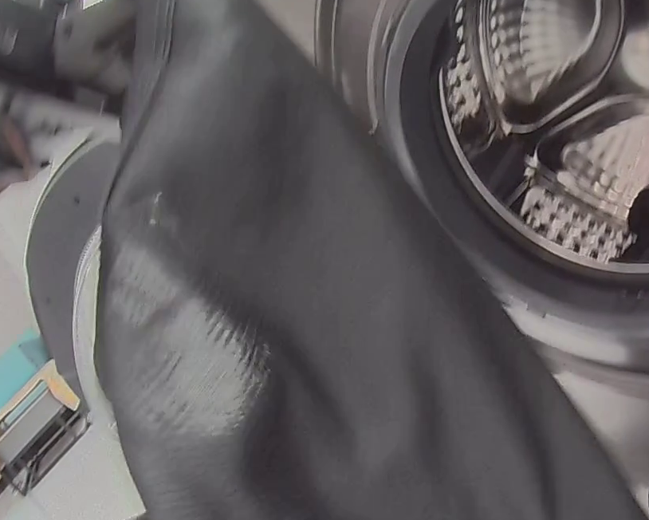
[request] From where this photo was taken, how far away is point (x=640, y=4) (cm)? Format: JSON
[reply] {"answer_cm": 31.4}
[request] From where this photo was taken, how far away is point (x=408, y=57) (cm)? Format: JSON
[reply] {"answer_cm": 29.3}
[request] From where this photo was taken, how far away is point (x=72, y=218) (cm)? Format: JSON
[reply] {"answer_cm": 42.1}
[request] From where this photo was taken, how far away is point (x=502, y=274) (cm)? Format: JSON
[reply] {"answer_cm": 36.6}
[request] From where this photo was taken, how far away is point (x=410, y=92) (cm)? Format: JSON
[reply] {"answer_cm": 33.2}
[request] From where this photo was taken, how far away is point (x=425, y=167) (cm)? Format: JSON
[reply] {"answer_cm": 37.0}
